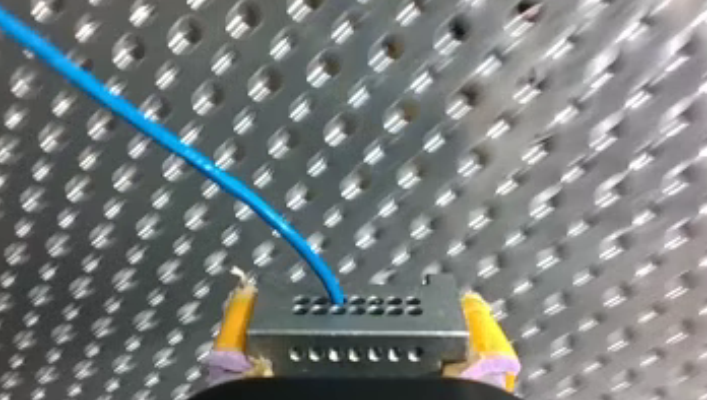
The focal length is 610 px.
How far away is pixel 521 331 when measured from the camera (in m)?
0.23

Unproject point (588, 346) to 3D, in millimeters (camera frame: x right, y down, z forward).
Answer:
(87, 54, 227)

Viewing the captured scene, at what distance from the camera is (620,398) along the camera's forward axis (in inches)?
9.29

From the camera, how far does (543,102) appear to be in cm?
18.8

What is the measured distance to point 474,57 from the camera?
18.4cm

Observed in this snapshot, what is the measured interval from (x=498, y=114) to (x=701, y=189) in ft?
0.23

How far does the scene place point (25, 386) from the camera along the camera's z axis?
276 millimetres

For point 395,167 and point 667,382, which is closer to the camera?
point 395,167

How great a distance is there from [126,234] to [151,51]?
0.236ft

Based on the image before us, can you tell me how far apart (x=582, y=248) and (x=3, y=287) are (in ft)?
0.74

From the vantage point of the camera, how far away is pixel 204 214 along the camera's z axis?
0.22 m

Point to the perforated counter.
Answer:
[575,165]

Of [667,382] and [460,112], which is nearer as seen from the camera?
[460,112]

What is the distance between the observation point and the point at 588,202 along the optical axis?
0.20 m

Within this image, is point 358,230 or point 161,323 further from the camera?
point 161,323

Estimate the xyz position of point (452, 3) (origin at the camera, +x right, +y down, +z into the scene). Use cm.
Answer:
(2.8, -5.6, 17.8)

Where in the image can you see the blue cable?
(151, 130)

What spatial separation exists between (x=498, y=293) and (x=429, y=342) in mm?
117

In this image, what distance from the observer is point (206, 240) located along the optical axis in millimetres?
227
